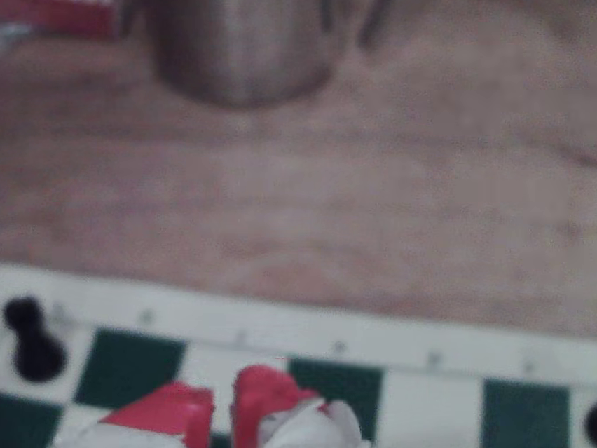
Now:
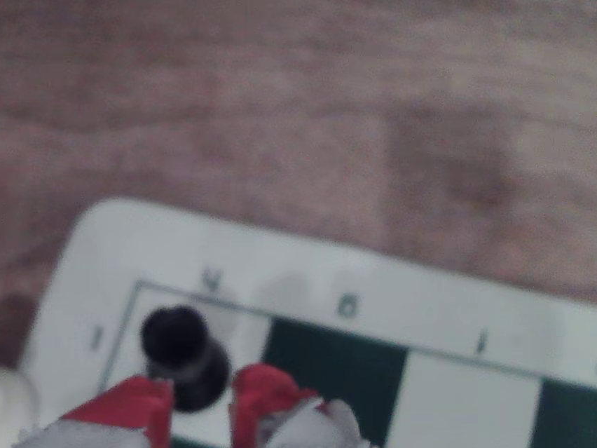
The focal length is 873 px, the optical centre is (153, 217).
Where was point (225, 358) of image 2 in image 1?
[64, 351]
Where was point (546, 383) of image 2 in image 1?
[292, 359]
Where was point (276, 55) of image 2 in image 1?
[108, 179]
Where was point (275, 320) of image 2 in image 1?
[99, 328]
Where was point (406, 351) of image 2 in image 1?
[186, 343]
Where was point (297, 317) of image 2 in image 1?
[113, 326]
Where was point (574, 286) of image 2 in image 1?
[314, 300]
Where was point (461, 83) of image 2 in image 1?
[235, 186]
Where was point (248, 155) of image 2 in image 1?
[85, 238]
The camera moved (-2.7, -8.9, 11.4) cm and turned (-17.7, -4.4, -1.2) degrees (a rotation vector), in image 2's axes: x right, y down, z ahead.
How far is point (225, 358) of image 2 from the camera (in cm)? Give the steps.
Match in image 1: (64, 351)
Lens distortion: small
Corrected for the turn = (64, 351) rotated by (17.7, 4.4, 1.2) degrees = (132, 78)
Disparity in y = 78 - 358 = -280 px
Pixels from centre = 78 - 217 = -139 px
Depth = (focal length · move down - pixels from centre · move ahead) / disparity = (873 · (-8.9) - (-139) · 11.4) / (-280) = (-7769.7 - (-1584.6)) / (-280) = -6185.1 / (-280) = 22.1 cm
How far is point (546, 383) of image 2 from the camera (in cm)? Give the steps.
Match in image 1: (292, 359)
Lens distortion: too large to triangulate
Depth by eye ≈ 20.2 cm
